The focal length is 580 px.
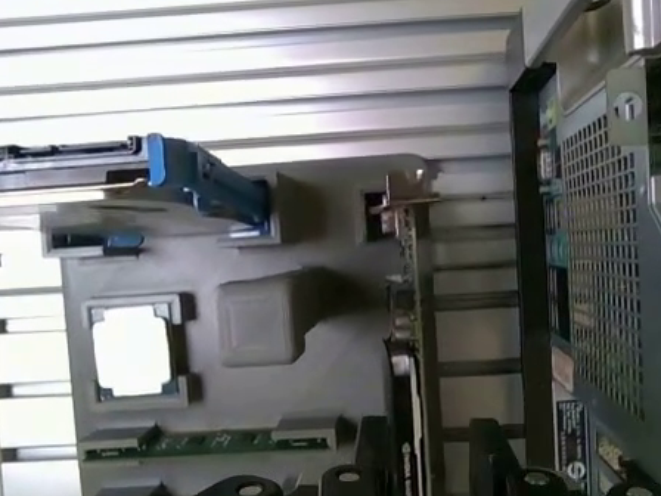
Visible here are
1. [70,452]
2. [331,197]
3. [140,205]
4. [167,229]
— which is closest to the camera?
[140,205]

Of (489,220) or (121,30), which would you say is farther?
(121,30)

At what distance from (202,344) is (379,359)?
0.346ft

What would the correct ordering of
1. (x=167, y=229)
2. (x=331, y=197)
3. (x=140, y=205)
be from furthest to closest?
(x=331, y=197) → (x=167, y=229) → (x=140, y=205)

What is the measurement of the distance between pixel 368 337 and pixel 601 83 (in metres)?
0.186

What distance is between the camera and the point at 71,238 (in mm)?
326

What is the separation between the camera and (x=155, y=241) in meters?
0.353

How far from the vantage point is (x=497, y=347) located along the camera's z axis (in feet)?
1.090

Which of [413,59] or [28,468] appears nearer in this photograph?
[413,59]

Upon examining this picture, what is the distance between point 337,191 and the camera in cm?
33.9

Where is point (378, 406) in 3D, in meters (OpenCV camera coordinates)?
(0.028, 0.093, 0.336)

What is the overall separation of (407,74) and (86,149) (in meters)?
0.203

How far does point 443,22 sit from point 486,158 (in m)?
0.083

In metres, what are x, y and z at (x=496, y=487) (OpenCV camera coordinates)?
(0.032, 0.046, 0.107)

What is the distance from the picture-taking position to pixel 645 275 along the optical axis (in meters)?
0.180

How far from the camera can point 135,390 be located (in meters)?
0.343

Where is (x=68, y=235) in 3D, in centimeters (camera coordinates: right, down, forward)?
(-13.9, -0.6, 32.5)

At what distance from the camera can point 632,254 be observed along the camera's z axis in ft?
0.625

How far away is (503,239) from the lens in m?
0.332

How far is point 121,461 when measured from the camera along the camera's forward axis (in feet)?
1.085

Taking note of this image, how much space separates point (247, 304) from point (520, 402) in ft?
0.668

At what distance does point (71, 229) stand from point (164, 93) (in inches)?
4.22
